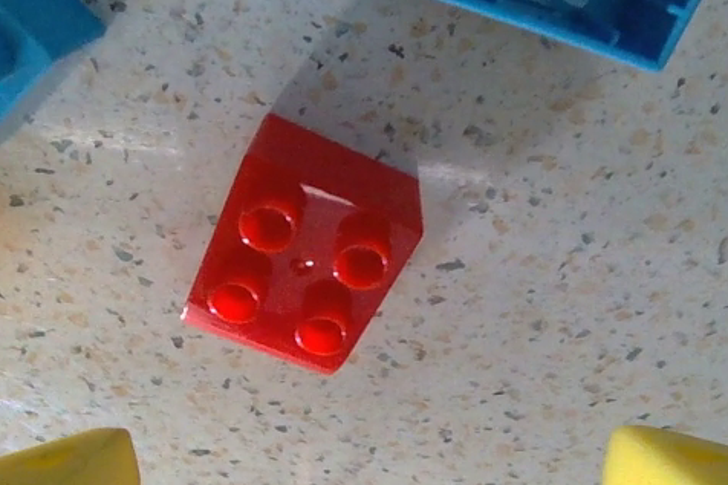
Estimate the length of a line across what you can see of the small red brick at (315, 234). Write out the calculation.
True size ≈ 4.2 cm
Opposite edges: (263, 350), (353, 151)
Size in the image = sqrt((353 - 263)^2 + (350 - 151)^2) = 218 px
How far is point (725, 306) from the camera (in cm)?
12.7
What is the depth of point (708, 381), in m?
0.138
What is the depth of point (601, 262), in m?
0.122
